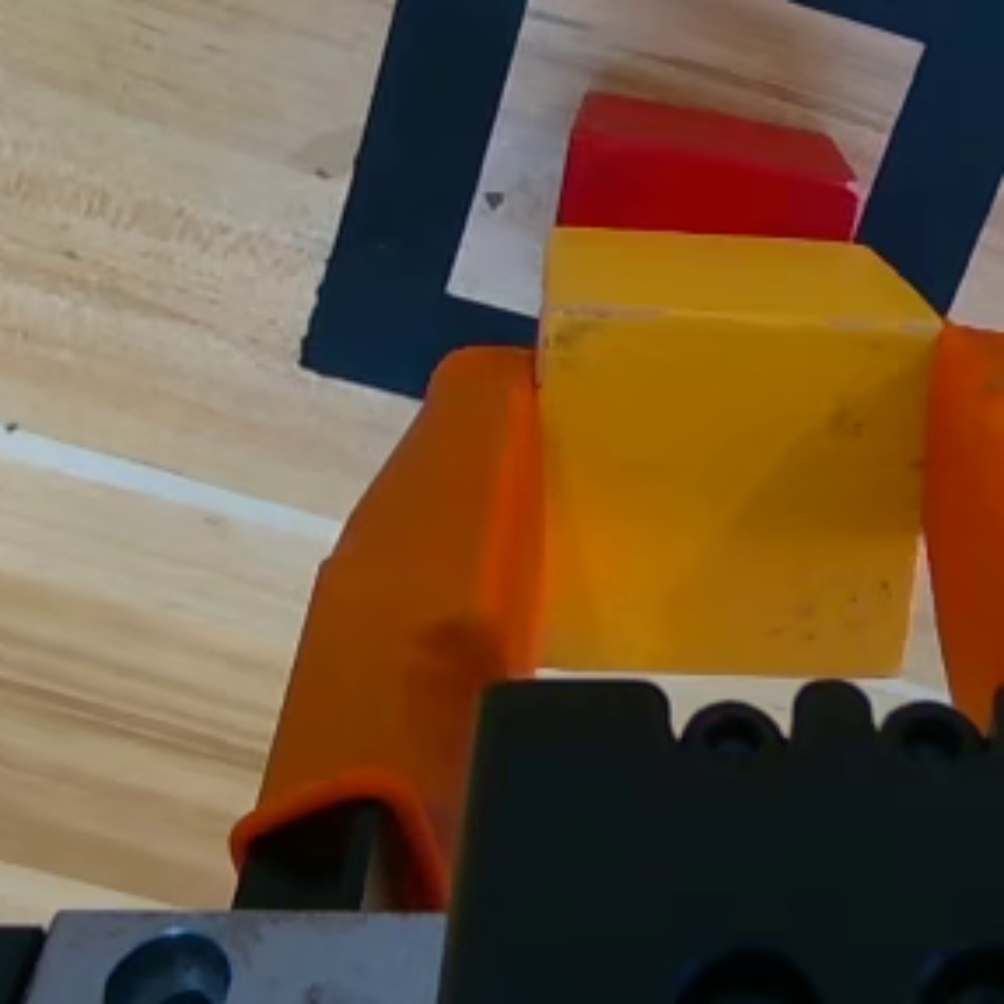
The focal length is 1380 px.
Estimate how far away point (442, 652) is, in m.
0.100
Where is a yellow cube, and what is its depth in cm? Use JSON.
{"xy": [732, 383], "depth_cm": 13.8}
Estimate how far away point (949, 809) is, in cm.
7.4
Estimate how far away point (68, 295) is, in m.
0.231
